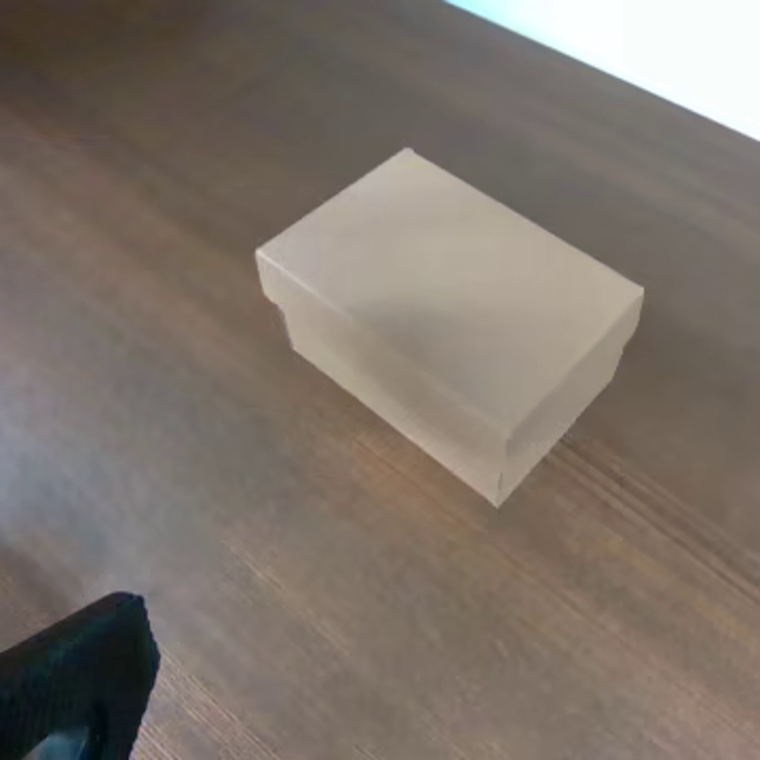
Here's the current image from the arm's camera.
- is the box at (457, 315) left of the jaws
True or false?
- True.
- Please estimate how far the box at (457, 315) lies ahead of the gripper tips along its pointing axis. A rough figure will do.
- 0.30 m.
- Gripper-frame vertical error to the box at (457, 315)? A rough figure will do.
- 0.06 m down.
